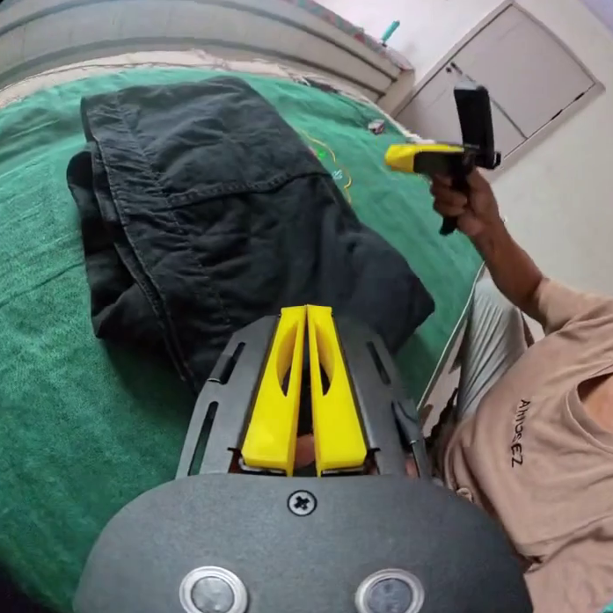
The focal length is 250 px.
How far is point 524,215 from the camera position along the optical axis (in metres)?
1.665

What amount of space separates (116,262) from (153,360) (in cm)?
8.8

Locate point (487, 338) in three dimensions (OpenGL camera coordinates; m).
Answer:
(0.408, -0.068, -0.466)

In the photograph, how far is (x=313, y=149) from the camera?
0.427 m

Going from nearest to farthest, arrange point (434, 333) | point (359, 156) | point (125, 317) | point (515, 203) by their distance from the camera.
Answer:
point (125, 317) → point (434, 333) → point (359, 156) → point (515, 203)

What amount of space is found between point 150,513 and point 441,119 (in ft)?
9.265

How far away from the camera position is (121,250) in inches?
6.74

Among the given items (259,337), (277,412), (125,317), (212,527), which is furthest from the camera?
(125,317)

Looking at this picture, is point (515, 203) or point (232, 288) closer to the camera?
point (232, 288)

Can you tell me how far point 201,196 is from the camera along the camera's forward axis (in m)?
0.234

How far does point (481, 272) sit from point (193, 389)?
78.8 cm

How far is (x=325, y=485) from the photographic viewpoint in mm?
48

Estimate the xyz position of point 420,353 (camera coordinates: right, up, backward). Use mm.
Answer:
(169, -69, -338)

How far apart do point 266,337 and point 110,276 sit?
0.515 ft

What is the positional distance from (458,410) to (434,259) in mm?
368

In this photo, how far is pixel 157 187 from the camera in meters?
0.210

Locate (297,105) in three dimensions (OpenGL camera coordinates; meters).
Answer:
(-0.023, 0.479, -0.482)

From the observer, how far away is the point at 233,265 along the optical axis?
0.222m

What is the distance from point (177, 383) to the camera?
0.563 ft

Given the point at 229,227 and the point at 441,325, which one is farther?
the point at 441,325

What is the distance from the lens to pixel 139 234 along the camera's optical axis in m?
0.182

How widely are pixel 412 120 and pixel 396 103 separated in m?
0.252

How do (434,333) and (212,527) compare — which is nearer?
(212,527)
